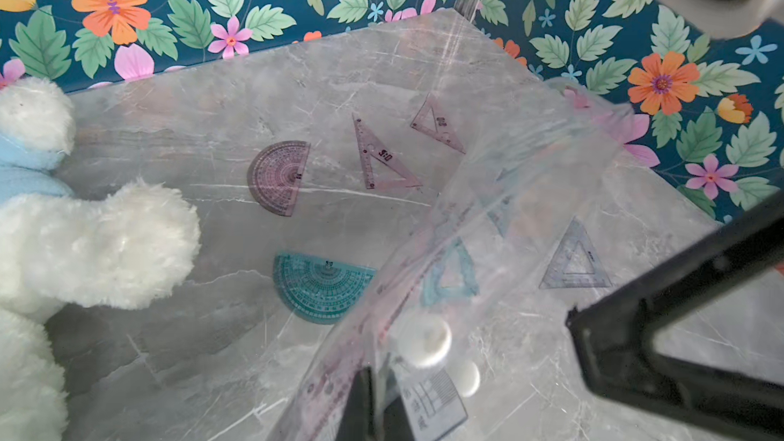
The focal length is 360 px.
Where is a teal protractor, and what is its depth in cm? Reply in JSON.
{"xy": [318, 287], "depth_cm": 32.9}
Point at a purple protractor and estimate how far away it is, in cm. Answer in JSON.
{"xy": [278, 175], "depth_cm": 39.5}
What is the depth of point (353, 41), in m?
0.57
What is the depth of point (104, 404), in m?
0.25
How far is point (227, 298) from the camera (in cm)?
30.8
